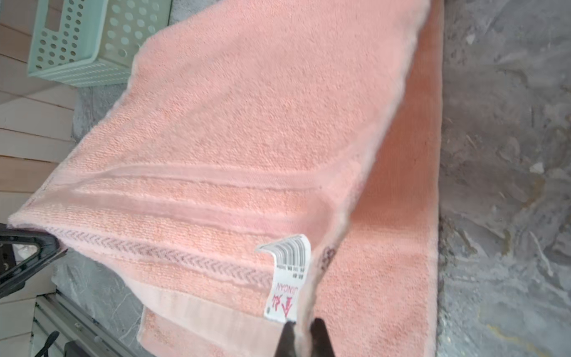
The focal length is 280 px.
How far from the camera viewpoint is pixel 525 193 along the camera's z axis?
5.90 inches

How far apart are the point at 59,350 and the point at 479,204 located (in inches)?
27.65

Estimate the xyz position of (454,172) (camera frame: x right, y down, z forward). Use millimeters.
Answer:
(109, -4, 172)

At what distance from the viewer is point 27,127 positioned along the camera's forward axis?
2.024 ft

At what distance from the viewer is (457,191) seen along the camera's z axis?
171 millimetres

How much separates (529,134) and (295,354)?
0.17 metres

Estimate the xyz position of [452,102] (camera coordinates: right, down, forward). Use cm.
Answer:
(11.0, -4.7, 17.6)

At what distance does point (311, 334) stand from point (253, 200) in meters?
0.13

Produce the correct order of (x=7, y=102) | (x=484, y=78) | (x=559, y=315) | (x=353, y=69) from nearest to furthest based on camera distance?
(x=559, y=315), (x=484, y=78), (x=353, y=69), (x=7, y=102)

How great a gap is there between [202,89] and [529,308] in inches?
11.40

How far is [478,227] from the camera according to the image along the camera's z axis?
0.532 ft

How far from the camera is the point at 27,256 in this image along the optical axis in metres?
0.28

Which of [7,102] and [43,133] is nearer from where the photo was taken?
[7,102]

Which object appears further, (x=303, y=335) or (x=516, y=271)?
(x=516, y=271)

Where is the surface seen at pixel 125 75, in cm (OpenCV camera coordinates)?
(-22.9, -14.0, 41.9)

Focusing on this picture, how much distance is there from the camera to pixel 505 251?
0.503 feet

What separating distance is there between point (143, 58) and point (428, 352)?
42.0 cm

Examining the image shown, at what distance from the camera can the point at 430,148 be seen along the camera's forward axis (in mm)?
179

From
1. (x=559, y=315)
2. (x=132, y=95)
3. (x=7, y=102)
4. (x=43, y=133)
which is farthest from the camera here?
(x=43, y=133)

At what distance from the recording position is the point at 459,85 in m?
0.17

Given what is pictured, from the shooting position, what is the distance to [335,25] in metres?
0.21

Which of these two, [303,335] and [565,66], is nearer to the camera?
[303,335]

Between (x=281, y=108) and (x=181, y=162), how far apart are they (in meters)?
0.10
